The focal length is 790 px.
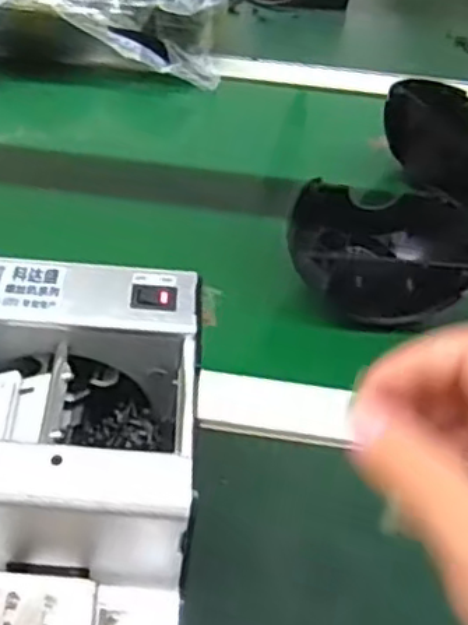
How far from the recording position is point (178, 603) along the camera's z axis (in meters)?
0.35

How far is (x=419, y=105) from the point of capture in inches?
27.56

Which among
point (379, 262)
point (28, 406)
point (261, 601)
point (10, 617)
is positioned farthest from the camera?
point (379, 262)

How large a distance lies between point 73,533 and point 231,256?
21.27 inches

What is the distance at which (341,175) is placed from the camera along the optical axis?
3.894ft

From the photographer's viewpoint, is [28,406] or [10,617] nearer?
[10,617]

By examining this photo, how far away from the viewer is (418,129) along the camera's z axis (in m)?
0.70

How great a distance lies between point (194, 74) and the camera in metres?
0.80

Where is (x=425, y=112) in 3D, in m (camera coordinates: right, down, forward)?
(0.167, -0.176, 0.698)

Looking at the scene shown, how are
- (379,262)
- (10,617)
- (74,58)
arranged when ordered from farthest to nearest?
(74,58), (379,262), (10,617)

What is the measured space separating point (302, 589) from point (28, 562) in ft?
0.51

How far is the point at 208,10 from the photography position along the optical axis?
31.28 inches

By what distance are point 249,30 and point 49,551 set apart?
74.5 cm

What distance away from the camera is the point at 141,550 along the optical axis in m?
0.35

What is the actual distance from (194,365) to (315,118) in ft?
2.79

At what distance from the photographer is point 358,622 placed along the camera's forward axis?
0.43 m

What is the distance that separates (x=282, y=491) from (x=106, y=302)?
0.16 meters

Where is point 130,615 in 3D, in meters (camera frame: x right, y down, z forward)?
(-0.043, 0.122, 0.343)

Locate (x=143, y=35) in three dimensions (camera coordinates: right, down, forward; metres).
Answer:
(-0.093, -0.288, 0.793)

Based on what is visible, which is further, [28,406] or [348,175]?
[348,175]

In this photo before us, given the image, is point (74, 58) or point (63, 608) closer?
point (63, 608)

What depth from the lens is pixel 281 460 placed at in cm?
46.0
